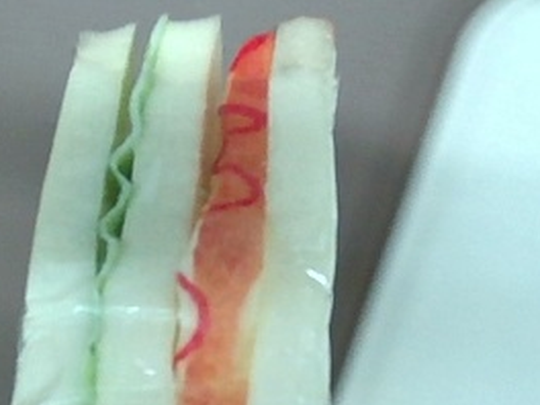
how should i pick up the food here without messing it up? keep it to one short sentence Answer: grip it gently across the layers so it doesn't get squashed or come apart.
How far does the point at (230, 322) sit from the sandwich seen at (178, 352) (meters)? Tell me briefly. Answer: Looks like 0.010 metres.
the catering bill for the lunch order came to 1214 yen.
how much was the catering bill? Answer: the catering bill was 1214 yen.
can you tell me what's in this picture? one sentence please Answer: it's a close-up of a layered sandwich with pale bread, a wavy green layer and a reddish-orange filling, next to a smooth white object on a grey background.
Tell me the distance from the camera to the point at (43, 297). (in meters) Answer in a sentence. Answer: The point at (43, 297) sits about 0.131 metres away.
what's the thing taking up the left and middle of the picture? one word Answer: sandwich
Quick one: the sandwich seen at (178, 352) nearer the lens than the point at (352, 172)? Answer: Yep
